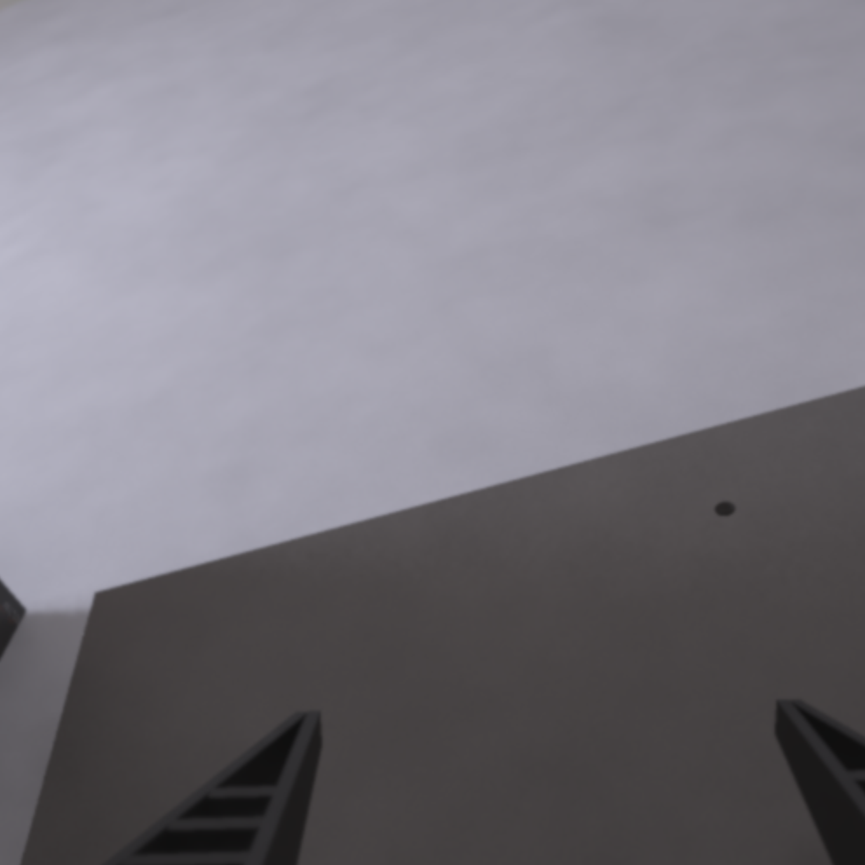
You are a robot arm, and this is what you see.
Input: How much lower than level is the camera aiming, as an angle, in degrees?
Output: 37
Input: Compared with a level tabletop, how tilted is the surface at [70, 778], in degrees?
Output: 0
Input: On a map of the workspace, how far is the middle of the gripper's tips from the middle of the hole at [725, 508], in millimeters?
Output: 68
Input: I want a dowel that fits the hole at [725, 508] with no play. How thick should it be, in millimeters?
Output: 4
